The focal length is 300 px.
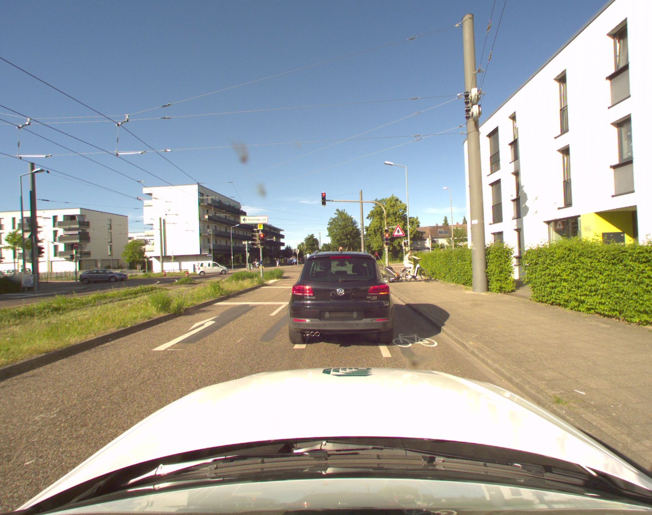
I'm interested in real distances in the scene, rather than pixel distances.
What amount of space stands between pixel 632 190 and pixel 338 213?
60763 mm

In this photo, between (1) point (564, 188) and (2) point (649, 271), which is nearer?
(2) point (649, 271)

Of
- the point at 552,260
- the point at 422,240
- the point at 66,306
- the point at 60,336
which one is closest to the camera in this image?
the point at 60,336

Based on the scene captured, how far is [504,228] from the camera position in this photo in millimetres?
15547

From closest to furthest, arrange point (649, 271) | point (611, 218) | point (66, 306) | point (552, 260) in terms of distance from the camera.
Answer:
point (649, 271) < point (552, 260) < point (611, 218) < point (66, 306)

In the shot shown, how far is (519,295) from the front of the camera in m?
9.03

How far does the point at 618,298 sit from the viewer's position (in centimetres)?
554

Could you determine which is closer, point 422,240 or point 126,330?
point 126,330

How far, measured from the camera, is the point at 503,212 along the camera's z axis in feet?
50.8

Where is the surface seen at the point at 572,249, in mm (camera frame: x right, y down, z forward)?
(5628, -190, 6501)

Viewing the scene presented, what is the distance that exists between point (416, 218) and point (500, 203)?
113 ft

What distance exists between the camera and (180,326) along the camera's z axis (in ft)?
23.4

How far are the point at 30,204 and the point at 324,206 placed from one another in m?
24.1

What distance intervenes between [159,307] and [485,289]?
404 inches

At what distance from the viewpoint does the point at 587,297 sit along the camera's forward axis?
627cm

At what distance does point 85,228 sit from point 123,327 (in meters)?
72.0

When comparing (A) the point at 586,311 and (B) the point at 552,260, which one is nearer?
(A) the point at 586,311

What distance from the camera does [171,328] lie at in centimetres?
688

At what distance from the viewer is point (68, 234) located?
62032mm

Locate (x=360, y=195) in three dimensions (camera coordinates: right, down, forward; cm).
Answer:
(612, -1061, 5141)

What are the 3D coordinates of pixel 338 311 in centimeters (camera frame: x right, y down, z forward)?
(23, 88, 498)

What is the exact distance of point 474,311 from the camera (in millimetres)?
7078

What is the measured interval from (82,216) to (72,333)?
239ft
